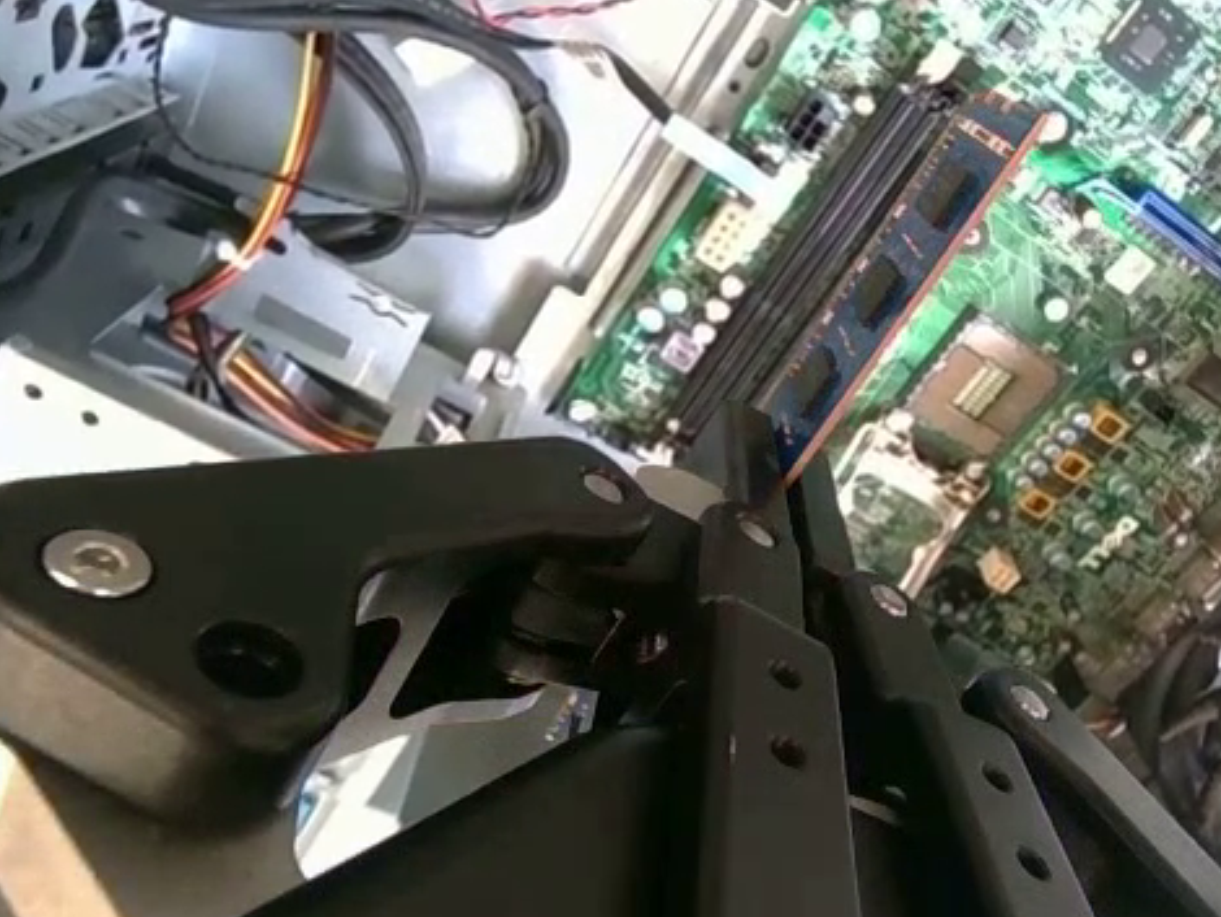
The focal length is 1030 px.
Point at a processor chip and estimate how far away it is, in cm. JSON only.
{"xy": [1149, 42], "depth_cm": 29.4}
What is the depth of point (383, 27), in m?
0.256
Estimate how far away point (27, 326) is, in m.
0.222
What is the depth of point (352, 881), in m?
0.062
